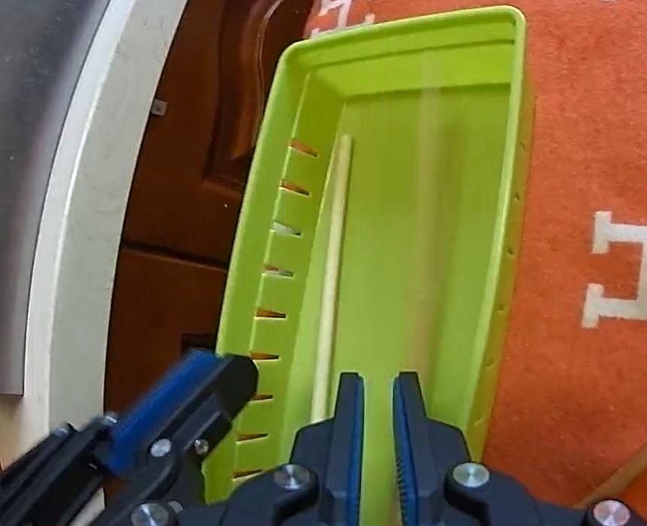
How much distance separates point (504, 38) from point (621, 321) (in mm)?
115

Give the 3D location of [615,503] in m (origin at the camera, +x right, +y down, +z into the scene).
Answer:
(0.050, 0.043, 0.061)

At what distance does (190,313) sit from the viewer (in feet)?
1.040

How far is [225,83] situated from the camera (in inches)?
13.09

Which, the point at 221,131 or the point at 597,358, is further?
the point at 221,131

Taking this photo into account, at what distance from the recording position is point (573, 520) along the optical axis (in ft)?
0.213

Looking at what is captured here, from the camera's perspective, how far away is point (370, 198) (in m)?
0.213

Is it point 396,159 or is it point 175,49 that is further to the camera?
point 175,49

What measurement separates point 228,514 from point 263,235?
0.150 metres

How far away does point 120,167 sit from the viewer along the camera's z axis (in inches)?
9.71

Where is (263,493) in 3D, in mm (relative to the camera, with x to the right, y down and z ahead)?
(-12, 41, 75)

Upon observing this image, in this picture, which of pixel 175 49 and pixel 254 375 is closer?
pixel 254 375

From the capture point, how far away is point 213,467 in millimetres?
196

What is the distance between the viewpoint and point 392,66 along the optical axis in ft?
0.633

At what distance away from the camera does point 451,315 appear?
0.180m

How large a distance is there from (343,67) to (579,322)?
6.07 inches

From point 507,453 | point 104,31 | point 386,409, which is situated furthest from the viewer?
point 104,31

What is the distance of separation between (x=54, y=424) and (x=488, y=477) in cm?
23.5

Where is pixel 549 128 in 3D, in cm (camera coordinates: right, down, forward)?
(9.2, -5.6, 16.7)

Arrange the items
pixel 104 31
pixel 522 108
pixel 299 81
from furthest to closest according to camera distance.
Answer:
pixel 104 31 → pixel 299 81 → pixel 522 108

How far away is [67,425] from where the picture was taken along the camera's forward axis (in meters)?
0.151

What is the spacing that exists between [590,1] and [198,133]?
10.33 inches

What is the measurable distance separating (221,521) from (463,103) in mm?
186
